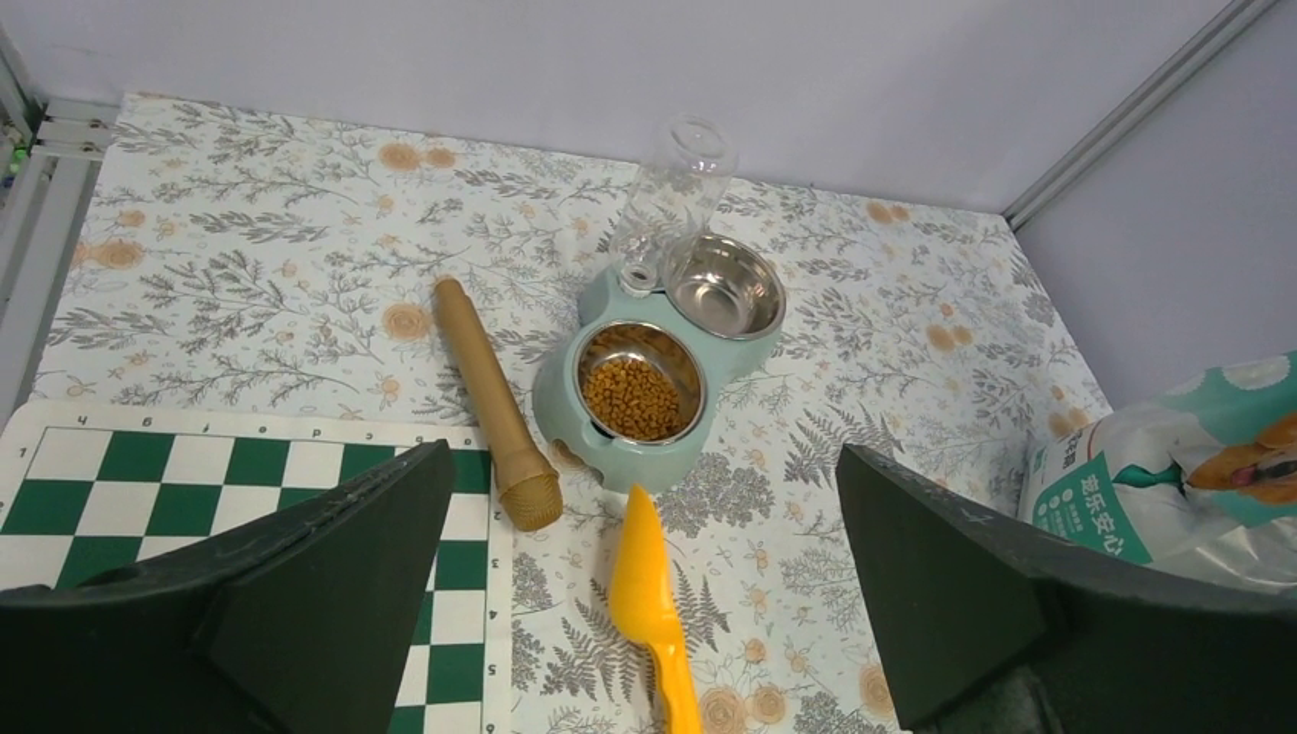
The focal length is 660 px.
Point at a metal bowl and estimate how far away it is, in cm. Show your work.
Location: (627, 340)
Edges: (575, 377), (704, 389)
Size in pixels = √((704 − 575)² + (389 − 377)²) = 130 px
Actual size ≈ 11.4 cm
Depth = focal length × actual size ÷ size in pixels = 660 × 11.4 ÷ 130 = 57.9 cm
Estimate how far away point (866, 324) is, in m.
0.769
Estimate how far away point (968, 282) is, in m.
0.884
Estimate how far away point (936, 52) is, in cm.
72.3
